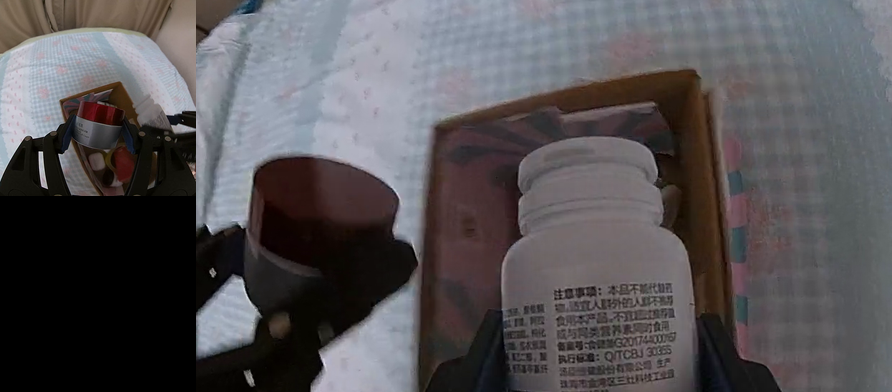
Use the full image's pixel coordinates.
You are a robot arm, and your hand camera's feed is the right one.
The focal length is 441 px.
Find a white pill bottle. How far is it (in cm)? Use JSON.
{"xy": [601, 346], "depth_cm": 8.6}
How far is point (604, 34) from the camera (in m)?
0.344
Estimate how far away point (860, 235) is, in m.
0.245
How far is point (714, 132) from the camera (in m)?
0.205
